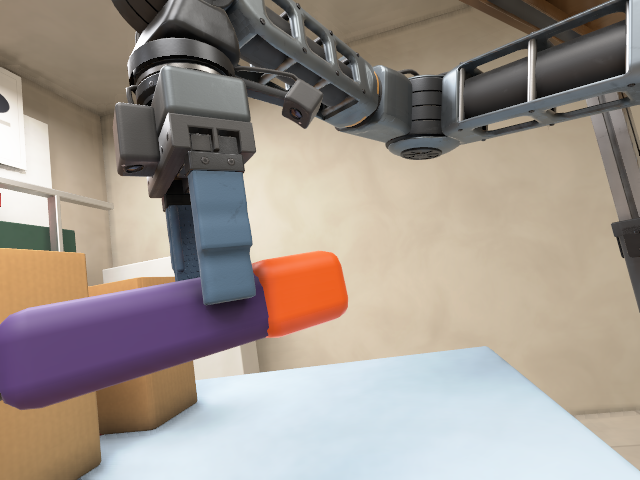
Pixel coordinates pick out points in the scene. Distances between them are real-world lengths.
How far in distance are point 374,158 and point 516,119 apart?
91.9cm

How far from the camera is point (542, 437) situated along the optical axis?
40.0cm

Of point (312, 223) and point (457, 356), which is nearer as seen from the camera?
point (457, 356)

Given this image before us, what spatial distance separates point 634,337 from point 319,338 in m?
1.84

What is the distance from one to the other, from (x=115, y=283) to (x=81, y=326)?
0.59m

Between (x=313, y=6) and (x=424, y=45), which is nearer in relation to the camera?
(x=313, y=6)

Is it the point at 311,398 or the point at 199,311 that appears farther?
the point at 311,398

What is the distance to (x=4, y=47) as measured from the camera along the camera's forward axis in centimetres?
209.5

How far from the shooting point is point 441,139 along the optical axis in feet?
1.52

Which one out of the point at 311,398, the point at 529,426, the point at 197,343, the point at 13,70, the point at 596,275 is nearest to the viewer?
the point at 197,343

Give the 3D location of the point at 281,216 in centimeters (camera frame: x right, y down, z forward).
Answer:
(-27.6, -16.8, 253.6)

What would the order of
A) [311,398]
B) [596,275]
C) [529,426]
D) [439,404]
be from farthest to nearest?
[596,275] → [311,398] → [439,404] → [529,426]

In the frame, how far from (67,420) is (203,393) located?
38.8cm

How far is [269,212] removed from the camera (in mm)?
2558

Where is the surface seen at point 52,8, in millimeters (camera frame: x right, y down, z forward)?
(-1431, -1239, 1892)

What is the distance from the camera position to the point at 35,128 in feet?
7.57

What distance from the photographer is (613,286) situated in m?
2.06

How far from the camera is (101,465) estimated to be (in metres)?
0.52

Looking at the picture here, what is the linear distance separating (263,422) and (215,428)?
0.277 ft

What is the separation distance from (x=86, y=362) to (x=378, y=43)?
2793 mm

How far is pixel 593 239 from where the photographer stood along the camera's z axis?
2101 mm

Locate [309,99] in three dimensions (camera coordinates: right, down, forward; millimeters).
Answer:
(-8, -107, 269)

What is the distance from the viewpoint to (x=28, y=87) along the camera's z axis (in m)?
2.38
